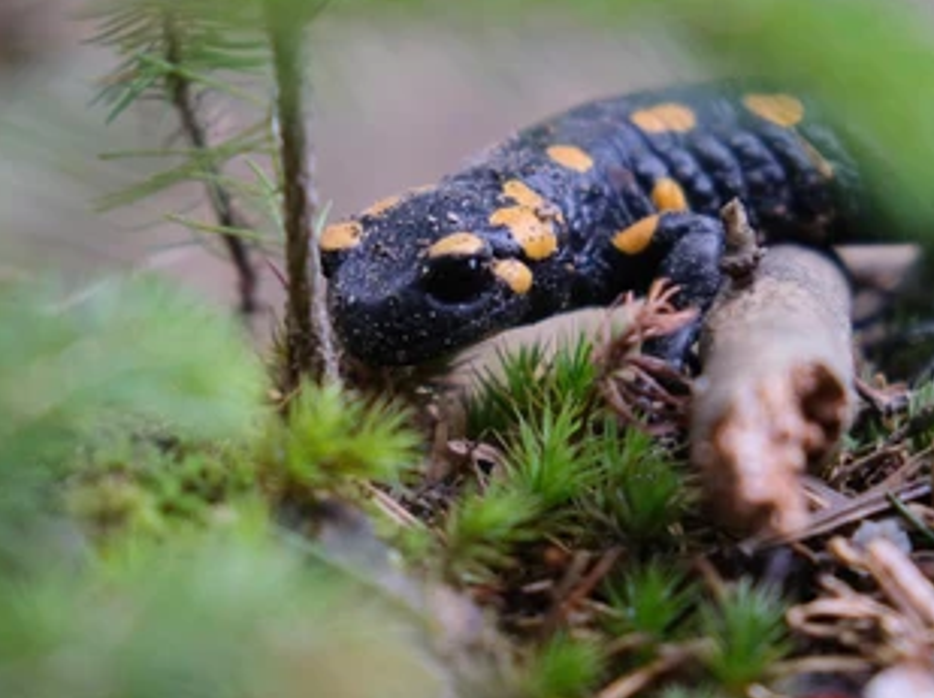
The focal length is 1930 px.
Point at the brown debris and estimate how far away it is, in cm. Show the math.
Location: (772, 385)
Edges: (751, 533), (790, 249)
Apparent size = sqrt((790 - 751)^2 + (533 - 249)^2) = 287 px
Actual size: about 2.7 cm
Depth = focal length * actual size / apparent size = 1930 * 2.7 / 287 = 18.2 cm
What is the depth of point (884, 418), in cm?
21.1
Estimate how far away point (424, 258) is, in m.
0.237
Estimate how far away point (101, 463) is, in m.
0.179
